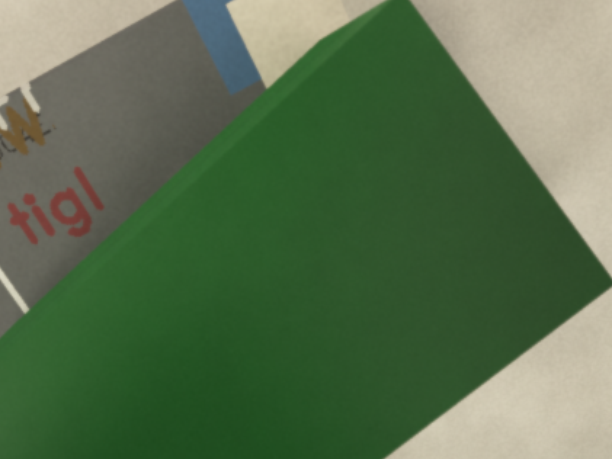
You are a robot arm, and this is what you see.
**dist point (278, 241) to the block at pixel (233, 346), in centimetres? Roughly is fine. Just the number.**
1

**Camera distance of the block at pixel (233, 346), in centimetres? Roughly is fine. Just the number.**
5

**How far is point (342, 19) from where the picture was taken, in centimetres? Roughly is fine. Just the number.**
9

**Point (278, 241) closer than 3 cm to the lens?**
no

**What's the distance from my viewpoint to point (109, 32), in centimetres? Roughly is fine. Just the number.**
11

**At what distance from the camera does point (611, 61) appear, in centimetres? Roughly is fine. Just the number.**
12

